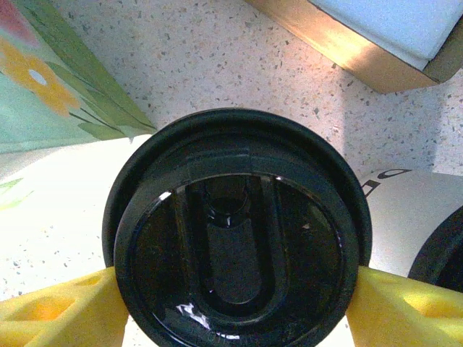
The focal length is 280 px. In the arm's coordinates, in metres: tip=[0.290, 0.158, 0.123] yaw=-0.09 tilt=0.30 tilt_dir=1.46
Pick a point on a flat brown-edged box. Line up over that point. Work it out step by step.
Flat brown-edged box: pixel (354, 43)
Spot straight below the gripper: (236, 281)
Offset right in the image ≈ 0.061 m
Offset up in the image ≈ 0.092 m
Image right, in the arm's axes = (cos(yaw), sin(yaw)) = (cos(-0.09), sin(-0.09)) = (0.996, -0.090)
Image up, in the arm's axes = (-sin(yaw), cos(yaw)) = (0.090, 0.996)
Move = offset right × image right + offset up × image up = 0.061 × (0.996, -0.090) + 0.092 × (0.090, 0.996) = (0.069, 0.086) m
Target = tip + move = (0.290, 0.158) + (0.069, 0.086) = (0.359, 0.244) m
Length of the move = √(0.069² + 0.086²) = 0.110 m
Lined up to begin with (within 0.02 m)? 0.110 ≥ 0.02, so no
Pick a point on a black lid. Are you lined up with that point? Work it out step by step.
Black lid: pixel (234, 225)
Spot straight below the gripper: (236, 281)
Offset right in the image ≈ -0.001 m
Offset up in the image ≈ 0.023 m
Image right, in the arm's axes = (cos(yaw), sin(yaw)) = (cos(-0.09), sin(-0.09)) = (0.996, -0.090)
Image up, in the arm's axes = (-sin(yaw), cos(yaw)) = (0.090, 0.996)
Move = offset right × image right + offset up × image up = -0.001 × (0.996, -0.090) + 0.023 × (0.090, 0.996) = (0.001, 0.023) m
Target = tip + move = (0.290, 0.158) + (0.001, 0.023) = (0.291, 0.181) m
Length of the move = √(0.001² + 0.023²) = 0.023 m
Lined up (within 0.02 m)? 0.023 ≥ 0.02, so no
